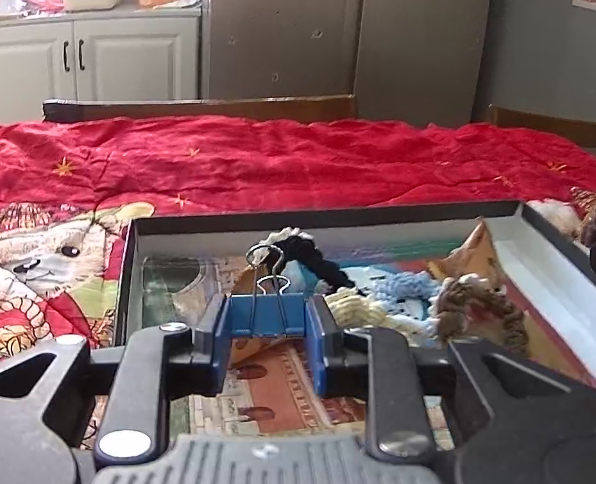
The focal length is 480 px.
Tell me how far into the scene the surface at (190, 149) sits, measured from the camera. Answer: 48.1cm
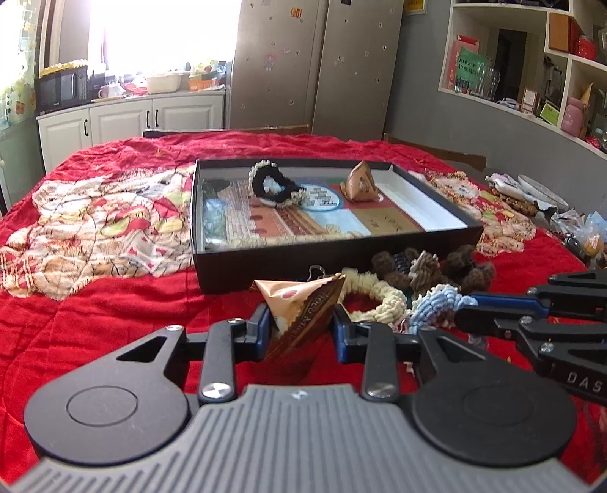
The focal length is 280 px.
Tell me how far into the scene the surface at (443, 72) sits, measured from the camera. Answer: 113.6cm
